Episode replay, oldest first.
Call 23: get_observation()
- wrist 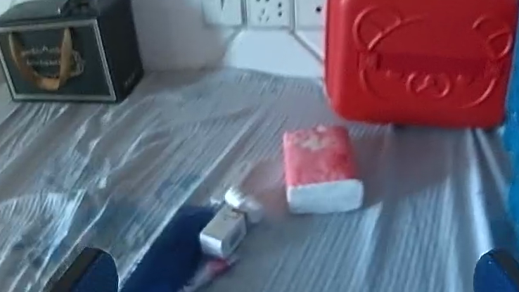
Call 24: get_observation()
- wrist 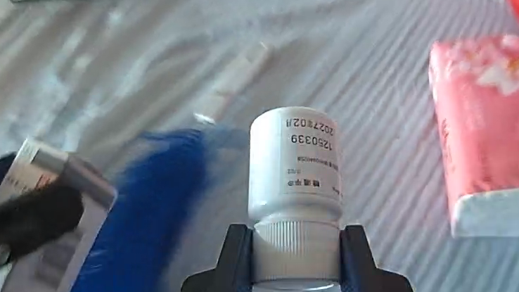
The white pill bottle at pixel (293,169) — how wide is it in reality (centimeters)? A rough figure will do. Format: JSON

{"answer_cm": 3}

